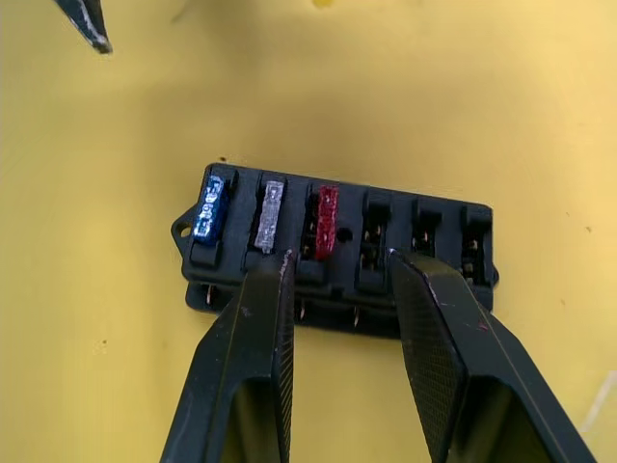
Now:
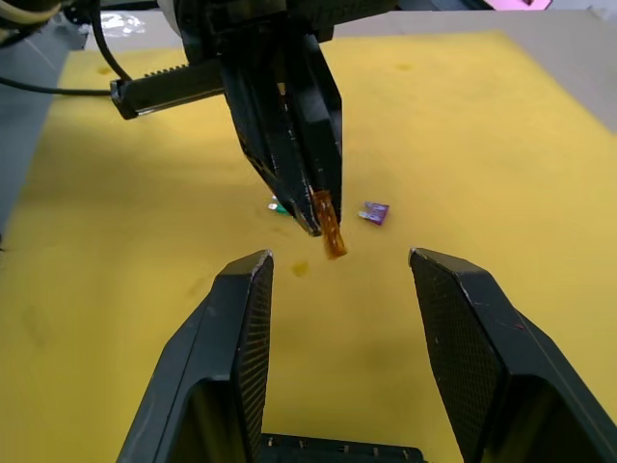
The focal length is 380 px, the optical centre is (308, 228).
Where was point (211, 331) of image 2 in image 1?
on the gripper
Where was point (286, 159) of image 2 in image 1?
moved
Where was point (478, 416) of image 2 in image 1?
on the gripper
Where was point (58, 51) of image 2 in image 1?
out of view
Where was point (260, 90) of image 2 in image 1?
moved
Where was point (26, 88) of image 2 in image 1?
out of view
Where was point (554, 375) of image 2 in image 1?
on the gripper
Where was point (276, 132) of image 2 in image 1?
moved
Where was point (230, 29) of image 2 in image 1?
moved
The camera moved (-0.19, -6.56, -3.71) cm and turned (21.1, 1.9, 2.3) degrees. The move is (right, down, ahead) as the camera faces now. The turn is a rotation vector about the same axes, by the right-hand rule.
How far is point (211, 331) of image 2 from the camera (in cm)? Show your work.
Same point in image 1: it moves with the camera, so can't triangulate
Depth by eye ≈ 6.6 cm
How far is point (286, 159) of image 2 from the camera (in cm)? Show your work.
Same point in image 1: it moved, so can't triangulate
Depth by eye ≈ 11.7 cm
